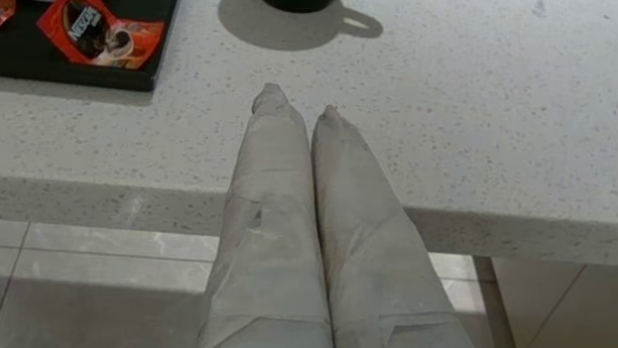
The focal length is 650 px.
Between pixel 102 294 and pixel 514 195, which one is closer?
pixel 514 195

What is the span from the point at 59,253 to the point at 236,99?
100.6 cm

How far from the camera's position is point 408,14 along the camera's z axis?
1.567ft

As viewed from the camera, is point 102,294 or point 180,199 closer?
point 180,199

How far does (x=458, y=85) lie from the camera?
432 mm

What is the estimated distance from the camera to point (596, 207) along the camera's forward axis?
379mm

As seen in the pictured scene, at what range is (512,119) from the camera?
418 millimetres

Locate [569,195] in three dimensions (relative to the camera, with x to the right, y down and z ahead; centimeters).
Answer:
(14.6, 1.2, 38.2)

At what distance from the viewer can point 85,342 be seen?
1.155m

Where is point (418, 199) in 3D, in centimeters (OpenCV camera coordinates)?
(5.9, 1.4, 36.3)

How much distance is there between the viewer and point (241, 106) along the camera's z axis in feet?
1.255

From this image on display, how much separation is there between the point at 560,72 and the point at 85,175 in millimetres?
320

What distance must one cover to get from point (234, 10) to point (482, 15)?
0.183m

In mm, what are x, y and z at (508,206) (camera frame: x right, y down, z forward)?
(109, 18, 371)

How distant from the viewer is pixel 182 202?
13.38 inches

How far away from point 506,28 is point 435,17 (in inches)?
2.04

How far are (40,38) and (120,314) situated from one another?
0.905 metres

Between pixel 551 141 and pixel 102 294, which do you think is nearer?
pixel 551 141

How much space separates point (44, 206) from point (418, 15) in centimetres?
29.2

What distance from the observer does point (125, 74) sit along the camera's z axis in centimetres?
36.9

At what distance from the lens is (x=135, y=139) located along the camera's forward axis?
13.78 inches
